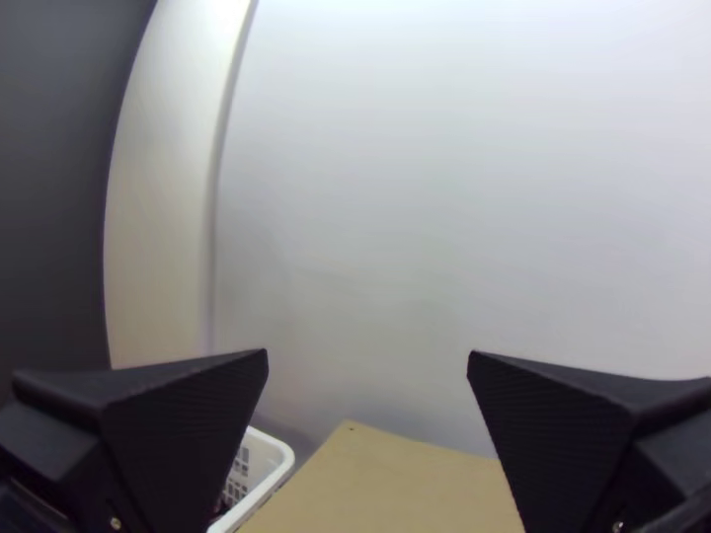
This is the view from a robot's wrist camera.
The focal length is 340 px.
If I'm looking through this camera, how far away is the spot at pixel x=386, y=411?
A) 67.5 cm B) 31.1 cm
A
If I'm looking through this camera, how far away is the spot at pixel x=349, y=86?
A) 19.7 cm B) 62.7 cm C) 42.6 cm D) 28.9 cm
B
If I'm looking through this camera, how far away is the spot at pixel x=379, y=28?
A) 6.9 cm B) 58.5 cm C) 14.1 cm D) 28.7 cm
B
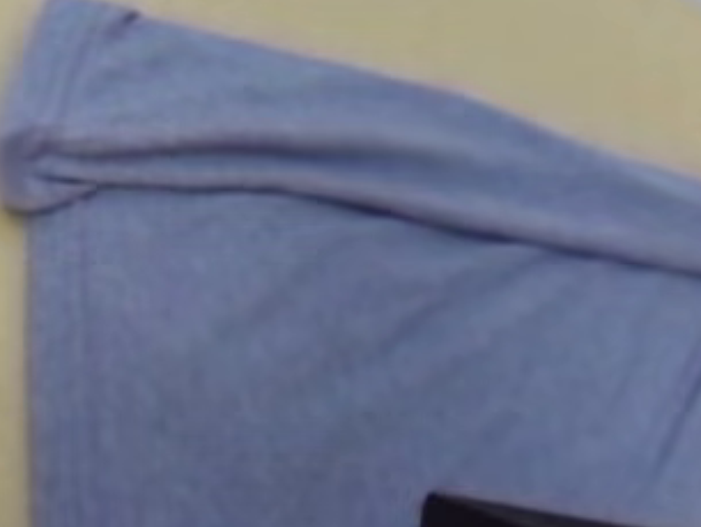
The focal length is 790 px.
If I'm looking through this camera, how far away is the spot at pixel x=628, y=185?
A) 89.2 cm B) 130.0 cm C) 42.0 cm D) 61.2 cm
C
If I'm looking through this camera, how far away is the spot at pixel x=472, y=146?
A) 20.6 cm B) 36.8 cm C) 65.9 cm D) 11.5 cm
B
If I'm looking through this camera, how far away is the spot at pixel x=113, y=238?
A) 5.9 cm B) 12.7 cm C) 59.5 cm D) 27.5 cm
D
